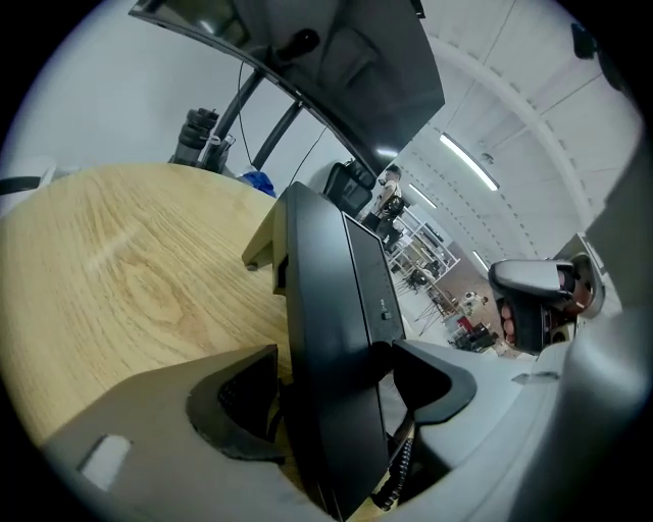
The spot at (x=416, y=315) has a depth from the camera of 317 centimeters.
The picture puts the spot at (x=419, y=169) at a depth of 325 centimeters.
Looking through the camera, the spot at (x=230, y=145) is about 37 centimeters away.
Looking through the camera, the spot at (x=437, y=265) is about 398 centimeters away.
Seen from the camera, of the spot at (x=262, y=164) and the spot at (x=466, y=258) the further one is the spot at (x=466, y=258).
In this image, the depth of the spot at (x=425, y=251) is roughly 412 centimeters.
